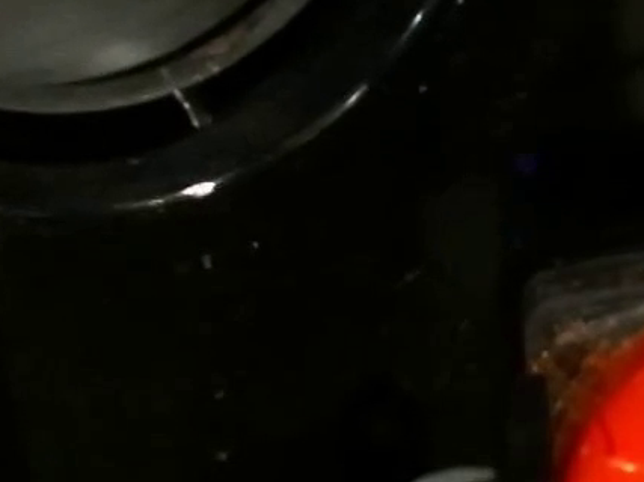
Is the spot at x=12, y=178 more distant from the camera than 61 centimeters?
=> No
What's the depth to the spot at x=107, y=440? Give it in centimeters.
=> About 31 centimeters
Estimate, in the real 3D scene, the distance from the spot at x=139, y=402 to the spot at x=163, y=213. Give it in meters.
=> About 0.05 meters
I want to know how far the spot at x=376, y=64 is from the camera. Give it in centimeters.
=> About 28 centimeters
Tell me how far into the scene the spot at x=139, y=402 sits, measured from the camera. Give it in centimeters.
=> About 31 centimeters
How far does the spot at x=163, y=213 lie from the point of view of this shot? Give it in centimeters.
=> About 30 centimeters
